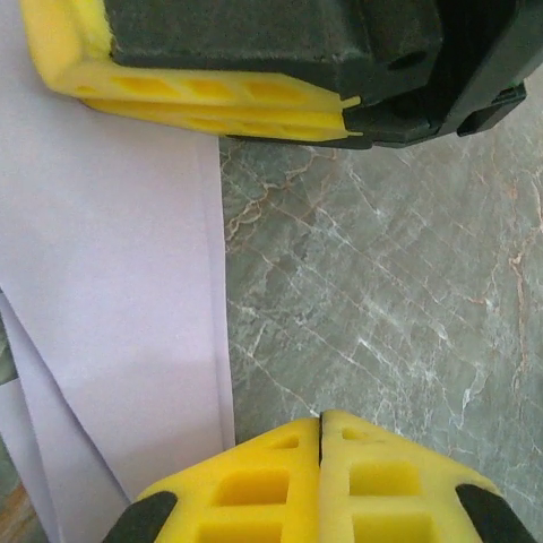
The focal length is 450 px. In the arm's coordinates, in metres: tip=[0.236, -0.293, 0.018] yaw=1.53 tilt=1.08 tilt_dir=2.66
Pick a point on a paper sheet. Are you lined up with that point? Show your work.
Paper sheet: at (5, 401)
Spot straight below the gripper: (296, 442)
Offset right in the image ≈ -0.057 m
Offset up in the image ≈ 0.004 m
Image right, in the arm's axes = (cos(yaw), sin(yaw)) = (cos(1.53), sin(1.53)) = (0.041, 0.999)
Image up, in the arm's axes = (-sin(yaw), cos(yaw)) = (-0.999, 0.041)
Move = offset right × image right + offset up × image up = -0.057 × (0.041, 0.999) + 0.004 × (-0.999, 0.041) = (-0.006, -0.057) m
New position = tip + move = (0.236, -0.293) + (-0.006, -0.057) = (0.230, -0.350) m
Length of the move = √((-0.006)² + (-0.057)²) = 0.057 m
Lined up (within 0.02 m)? 0.057 ≥ 0.02, so no
